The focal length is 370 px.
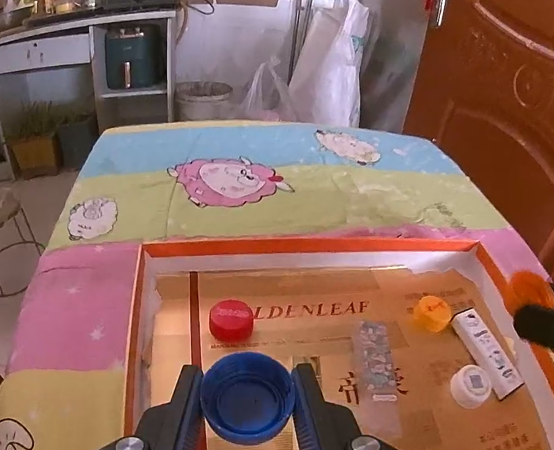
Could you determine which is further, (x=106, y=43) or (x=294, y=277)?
(x=106, y=43)

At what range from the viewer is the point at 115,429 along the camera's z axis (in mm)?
173

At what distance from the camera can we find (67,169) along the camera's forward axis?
158.9 centimetres

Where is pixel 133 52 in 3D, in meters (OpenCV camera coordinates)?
(-0.600, -0.772, 1.408)

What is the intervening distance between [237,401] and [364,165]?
0.415m

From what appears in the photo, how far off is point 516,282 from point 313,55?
1440mm

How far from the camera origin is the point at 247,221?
349 millimetres

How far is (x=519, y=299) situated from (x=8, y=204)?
4.129 ft

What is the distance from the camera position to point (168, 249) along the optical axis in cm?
26.3

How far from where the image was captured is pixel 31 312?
228 mm

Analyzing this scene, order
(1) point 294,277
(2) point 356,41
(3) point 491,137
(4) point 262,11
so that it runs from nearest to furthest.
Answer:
(1) point 294,277, (3) point 491,137, (2) point 356,41, (4) point 262,11

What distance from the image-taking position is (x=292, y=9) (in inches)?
70.03

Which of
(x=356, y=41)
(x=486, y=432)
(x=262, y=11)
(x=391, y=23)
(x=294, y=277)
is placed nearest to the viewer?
(x=486, y=432)

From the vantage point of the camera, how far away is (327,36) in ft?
4.329

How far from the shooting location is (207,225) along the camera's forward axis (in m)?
0.337

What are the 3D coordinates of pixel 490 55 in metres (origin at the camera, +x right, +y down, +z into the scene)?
(0.490, -0.406, 0.689)

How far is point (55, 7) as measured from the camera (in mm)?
1422

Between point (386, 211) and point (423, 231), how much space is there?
0.046 meters

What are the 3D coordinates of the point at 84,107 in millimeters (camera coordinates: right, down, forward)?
(-921, -608, 1584)

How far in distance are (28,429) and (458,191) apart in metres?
0.535

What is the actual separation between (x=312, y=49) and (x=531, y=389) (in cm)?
146.6

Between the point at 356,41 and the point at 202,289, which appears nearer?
the point at 202,289
